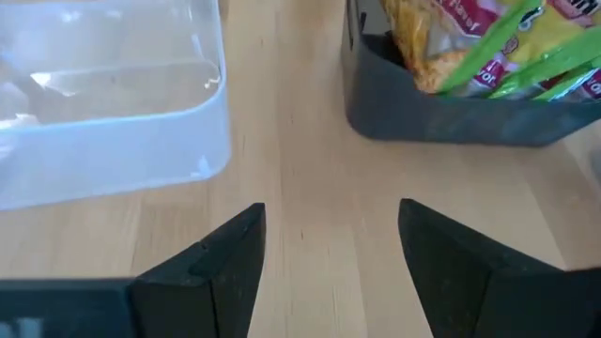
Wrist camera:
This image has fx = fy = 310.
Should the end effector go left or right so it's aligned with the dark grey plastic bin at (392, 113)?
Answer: The dark grey plastic bin at (392, 113)? right.
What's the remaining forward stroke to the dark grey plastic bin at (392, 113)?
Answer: 11.2 cm ahead.
